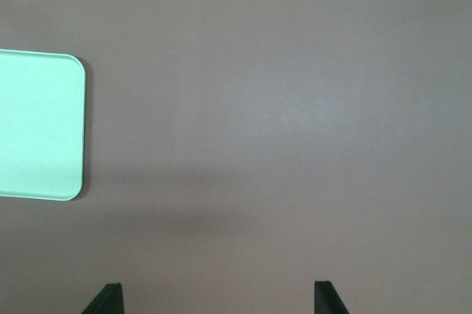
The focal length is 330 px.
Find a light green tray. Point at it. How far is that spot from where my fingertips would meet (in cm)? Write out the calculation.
Where the fingertips would meet: at (219, 286), depth ≈ 16.4 cm
Light green tray: at (26, 95), depth ≈ 58.7 cm
Forward = object depth − fingertip depth = 58.7 − 16.4 = 42.3 cm
Right of the fingertips ≈ -37.9 cm
Down from the fingertips ≈ -19.3 cm
Total distance = √(forward² + right² + down²) = √(42.3² + (-37.9)² + (-19.3)²) = 60.0 cm
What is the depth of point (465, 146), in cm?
59.7
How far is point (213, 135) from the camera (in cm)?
59.8
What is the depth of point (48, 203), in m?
0.613
